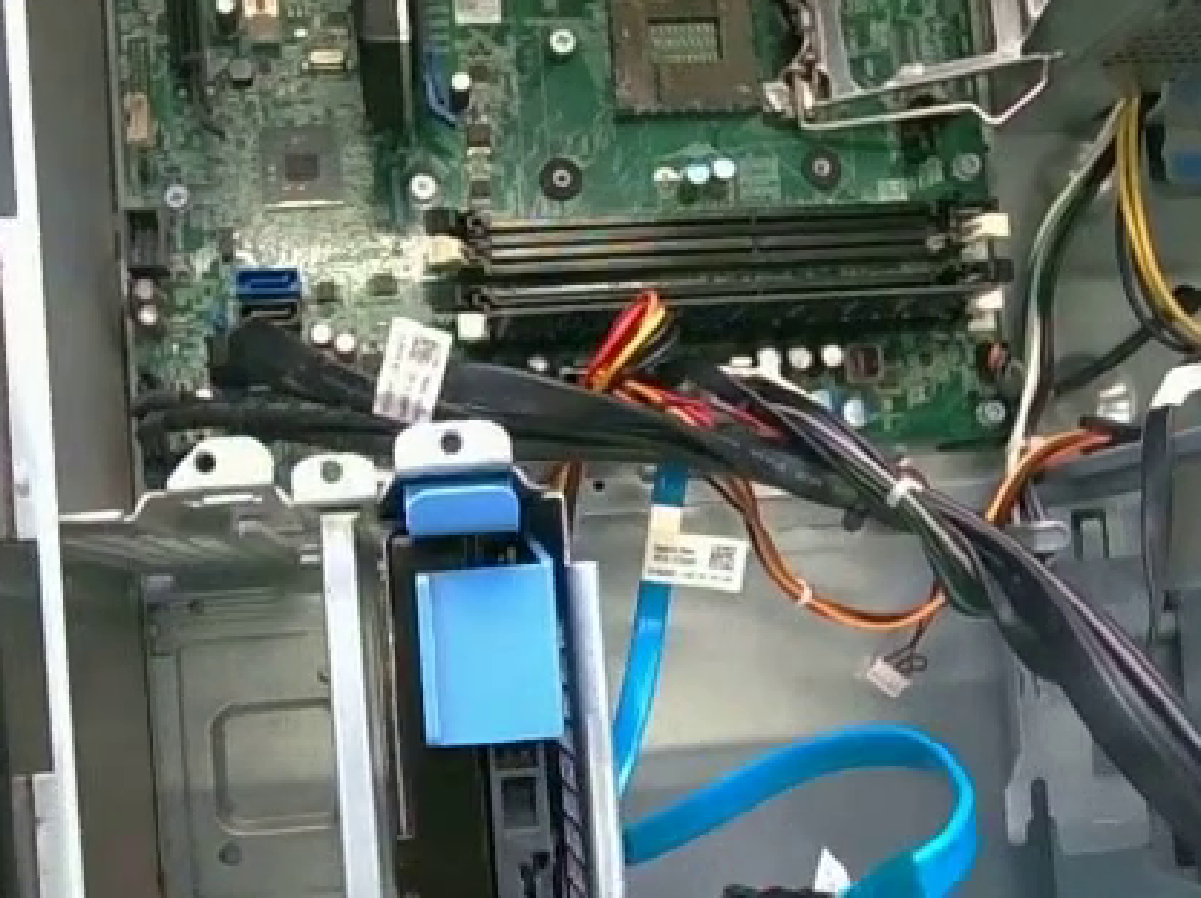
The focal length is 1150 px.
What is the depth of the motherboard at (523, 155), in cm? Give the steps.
Actual span ≈ 24.2 cm
Edges: (122, 155), (986, 155)
Span in pixels = 986 − 122 = 864 px
Distance = focal length × actual span / span in pixels = 1150 × 24.2 / 864 = 32.2 cm
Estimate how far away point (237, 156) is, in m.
0.309
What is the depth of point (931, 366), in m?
0.325
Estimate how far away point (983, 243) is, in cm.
32.0
